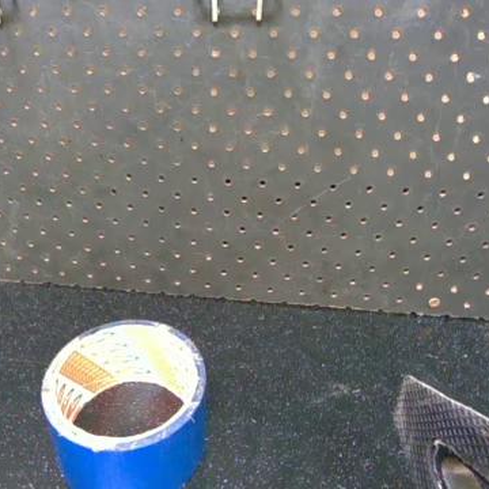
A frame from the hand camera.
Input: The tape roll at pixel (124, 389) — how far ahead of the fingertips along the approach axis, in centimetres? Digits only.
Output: 14.3
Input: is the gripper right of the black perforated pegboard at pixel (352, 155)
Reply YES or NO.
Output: NO
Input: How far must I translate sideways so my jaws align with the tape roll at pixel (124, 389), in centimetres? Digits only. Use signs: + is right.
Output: -4.6
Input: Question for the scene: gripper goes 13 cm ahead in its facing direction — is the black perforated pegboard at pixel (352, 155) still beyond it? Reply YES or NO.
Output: YES
